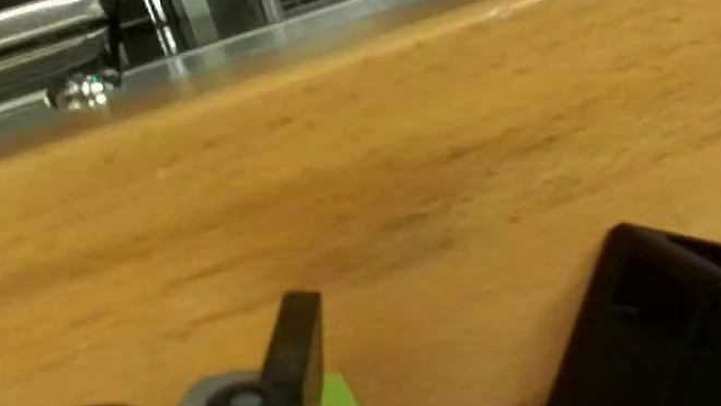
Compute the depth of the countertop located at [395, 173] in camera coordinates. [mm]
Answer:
195 mm.
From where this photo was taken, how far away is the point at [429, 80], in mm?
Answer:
191 mm.
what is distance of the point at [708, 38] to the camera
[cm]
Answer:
20.8 cm.
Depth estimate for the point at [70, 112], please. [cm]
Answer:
20.0 cm.
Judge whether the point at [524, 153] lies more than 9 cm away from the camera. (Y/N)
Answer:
Y.
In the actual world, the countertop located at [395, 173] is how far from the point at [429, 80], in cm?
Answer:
2.4 cm.
